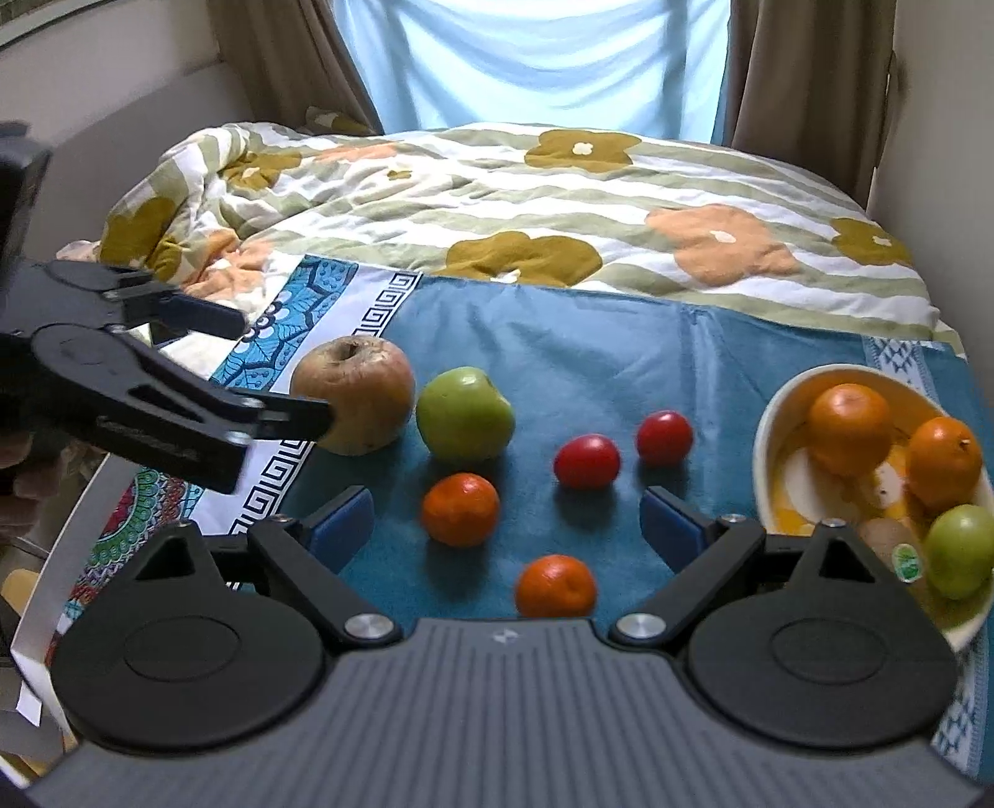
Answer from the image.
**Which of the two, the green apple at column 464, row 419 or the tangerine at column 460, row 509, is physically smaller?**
tangerine

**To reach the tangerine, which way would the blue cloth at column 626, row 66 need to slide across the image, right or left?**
left

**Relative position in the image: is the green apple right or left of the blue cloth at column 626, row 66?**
left

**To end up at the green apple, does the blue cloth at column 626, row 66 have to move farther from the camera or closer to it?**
closer

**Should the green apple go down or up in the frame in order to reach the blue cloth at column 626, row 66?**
up

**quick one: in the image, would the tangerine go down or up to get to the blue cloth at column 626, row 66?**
up

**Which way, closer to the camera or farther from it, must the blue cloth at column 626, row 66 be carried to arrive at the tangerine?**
closer

